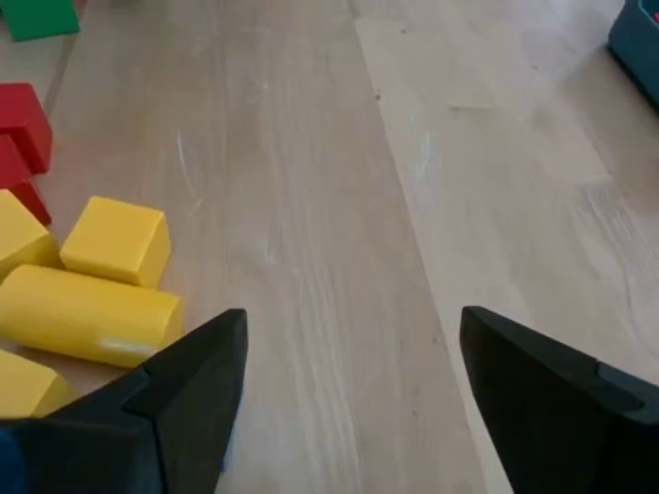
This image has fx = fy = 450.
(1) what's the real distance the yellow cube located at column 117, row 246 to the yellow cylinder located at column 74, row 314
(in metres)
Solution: 0.029 m
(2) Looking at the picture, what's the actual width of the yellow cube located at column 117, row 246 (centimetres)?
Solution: 3.8 cm
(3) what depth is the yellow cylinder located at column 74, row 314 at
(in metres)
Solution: 0.155 m
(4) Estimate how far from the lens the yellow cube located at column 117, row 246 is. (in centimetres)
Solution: 16.8 cm
